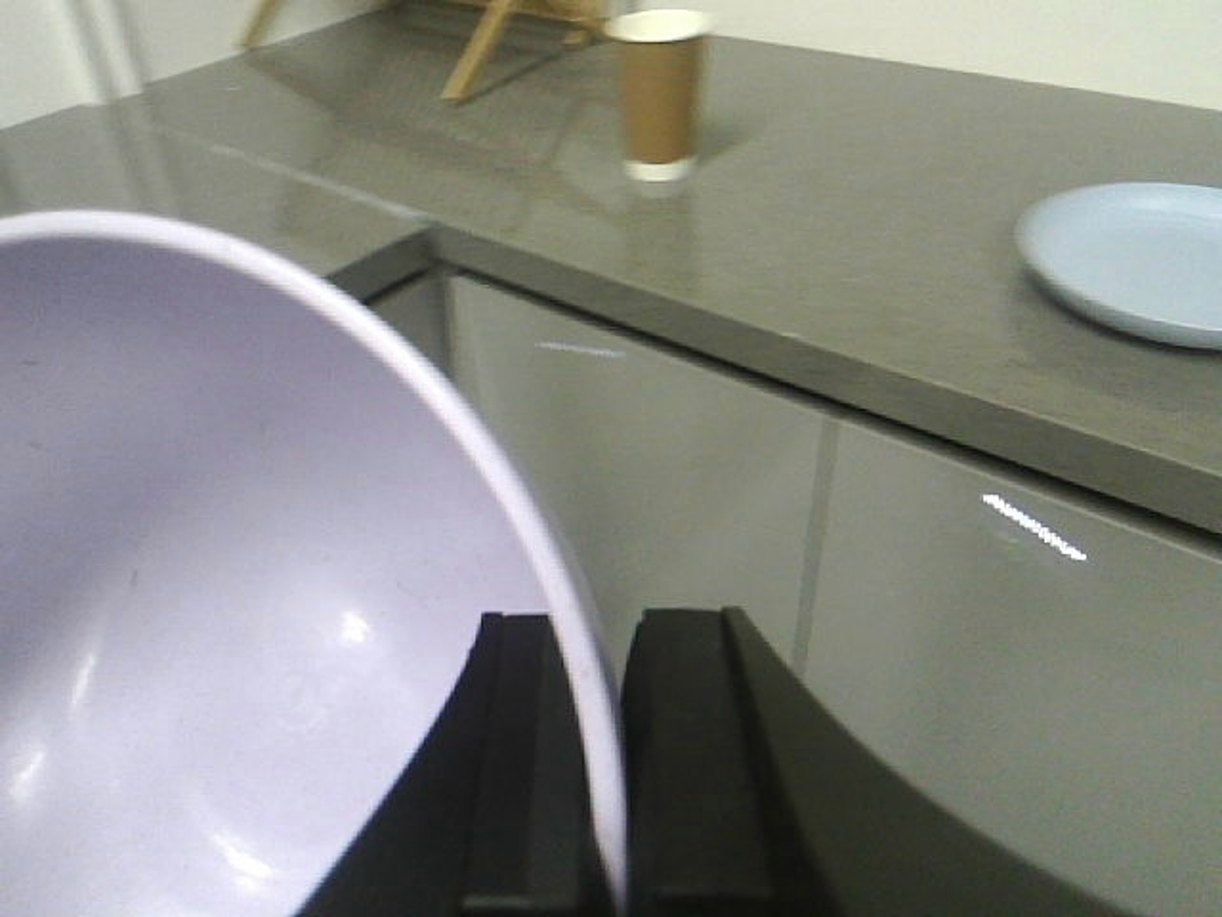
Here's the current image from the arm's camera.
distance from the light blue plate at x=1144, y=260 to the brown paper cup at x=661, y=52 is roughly 43.0 centimetres
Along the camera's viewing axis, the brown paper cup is 84.9 centimetres out.
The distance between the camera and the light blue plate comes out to 70.6 centimetres.
